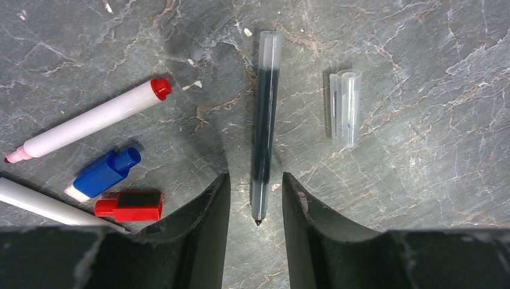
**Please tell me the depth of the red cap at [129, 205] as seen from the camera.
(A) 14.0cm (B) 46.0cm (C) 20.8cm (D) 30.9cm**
(A)

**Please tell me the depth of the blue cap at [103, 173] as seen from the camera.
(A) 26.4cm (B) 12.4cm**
(B)

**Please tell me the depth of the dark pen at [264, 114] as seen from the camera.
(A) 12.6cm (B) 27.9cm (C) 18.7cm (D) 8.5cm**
(A)

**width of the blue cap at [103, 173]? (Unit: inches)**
0.6in.

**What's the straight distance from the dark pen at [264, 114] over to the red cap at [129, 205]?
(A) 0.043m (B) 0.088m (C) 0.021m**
(B)

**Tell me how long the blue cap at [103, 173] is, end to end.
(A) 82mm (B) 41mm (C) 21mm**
(B)

